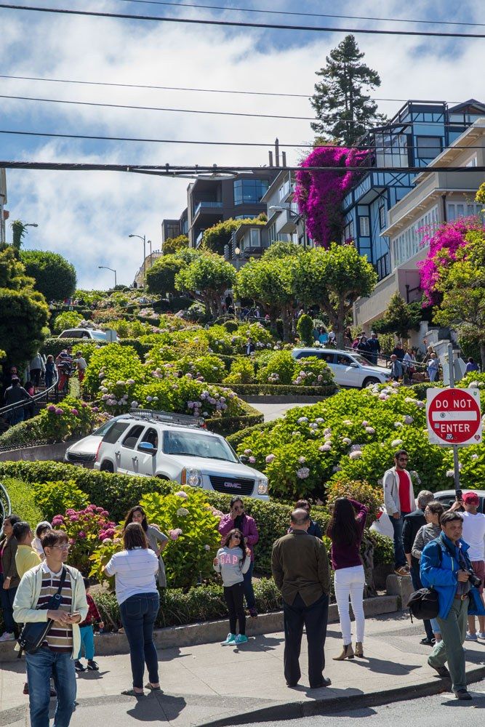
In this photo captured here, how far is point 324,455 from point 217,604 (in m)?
7.02

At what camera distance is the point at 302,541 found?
339 inches

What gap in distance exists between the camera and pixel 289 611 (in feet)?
28.5

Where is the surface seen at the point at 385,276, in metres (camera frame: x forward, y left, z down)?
(57.06, -8.68, -5.27)

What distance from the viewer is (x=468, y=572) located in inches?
332

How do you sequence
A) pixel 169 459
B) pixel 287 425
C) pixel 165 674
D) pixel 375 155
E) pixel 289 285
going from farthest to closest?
1. pixel 375 155
2. pixel 289 285
3. pixel 287 425
4. pixel 169 459
5. pixel 165 674

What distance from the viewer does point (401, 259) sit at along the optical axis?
53438mm

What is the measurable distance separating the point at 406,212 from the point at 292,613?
4444 centimetres

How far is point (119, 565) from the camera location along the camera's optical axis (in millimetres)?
8367

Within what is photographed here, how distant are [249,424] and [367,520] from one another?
12.4m

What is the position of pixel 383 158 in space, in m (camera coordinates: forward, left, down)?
(58.28, -8.73, -12.67)

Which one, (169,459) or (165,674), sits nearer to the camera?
(165,674)

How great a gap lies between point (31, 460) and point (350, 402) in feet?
24.4

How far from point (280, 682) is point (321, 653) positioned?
60cm

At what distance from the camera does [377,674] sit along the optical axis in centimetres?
898

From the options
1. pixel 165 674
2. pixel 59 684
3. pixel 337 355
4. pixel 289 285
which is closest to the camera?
pixel 59 684

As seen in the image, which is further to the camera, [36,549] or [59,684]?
[36,549]

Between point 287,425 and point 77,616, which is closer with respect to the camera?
point 77,616

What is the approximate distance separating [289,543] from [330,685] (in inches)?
53.3

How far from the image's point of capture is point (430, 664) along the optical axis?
28.8 feet

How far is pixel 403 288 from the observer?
49.3m

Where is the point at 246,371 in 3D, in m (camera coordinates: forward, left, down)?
(34.16, -0.13, 0.28)

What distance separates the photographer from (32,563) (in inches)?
379
